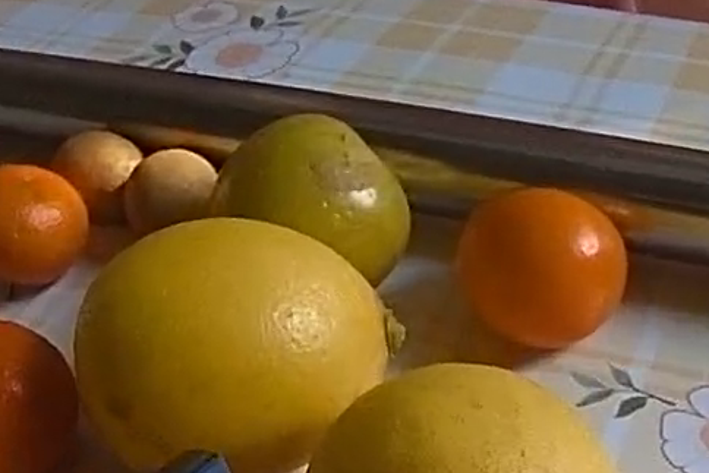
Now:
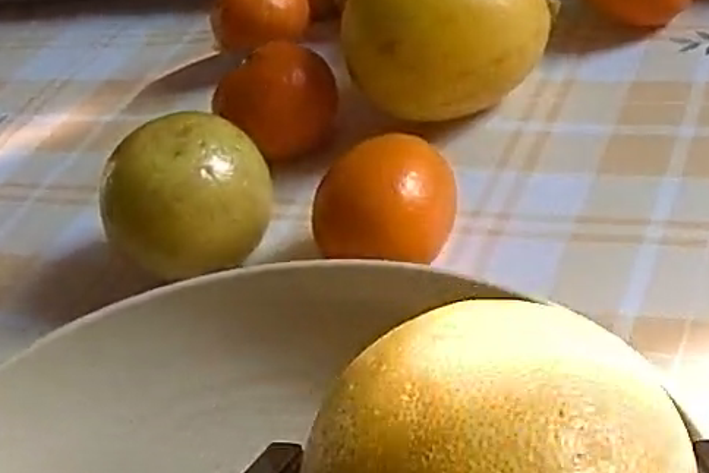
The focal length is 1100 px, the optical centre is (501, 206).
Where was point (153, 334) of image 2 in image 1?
out of view
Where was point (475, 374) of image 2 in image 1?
moved
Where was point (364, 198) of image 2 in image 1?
out of view
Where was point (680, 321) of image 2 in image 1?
out of view
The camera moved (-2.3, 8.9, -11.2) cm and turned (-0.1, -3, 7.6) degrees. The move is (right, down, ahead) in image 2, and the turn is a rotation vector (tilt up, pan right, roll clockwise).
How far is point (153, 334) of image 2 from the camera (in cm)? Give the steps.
Same point in image 1: out of view, so can't triangulate
Depth by eye ≈ 24.6 cm
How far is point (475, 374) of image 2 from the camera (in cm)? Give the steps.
Same point in image 1: it moved, so can't triangulate
Depth by eye ≈ 11.7 cm
